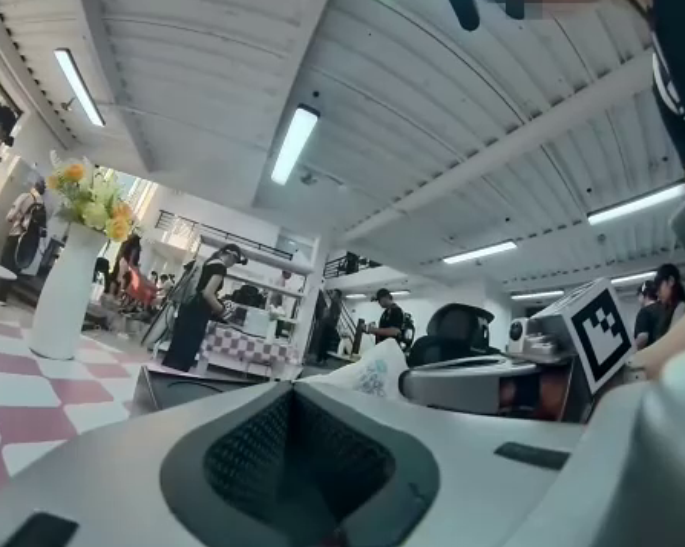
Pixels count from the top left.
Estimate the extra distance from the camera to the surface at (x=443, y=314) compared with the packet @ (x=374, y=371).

0.78 m.

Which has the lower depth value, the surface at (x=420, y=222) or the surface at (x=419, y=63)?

The surface at (x=419, y=63).

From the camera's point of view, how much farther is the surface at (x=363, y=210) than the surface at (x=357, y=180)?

0.74 m.

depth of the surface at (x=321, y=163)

2.75 m.

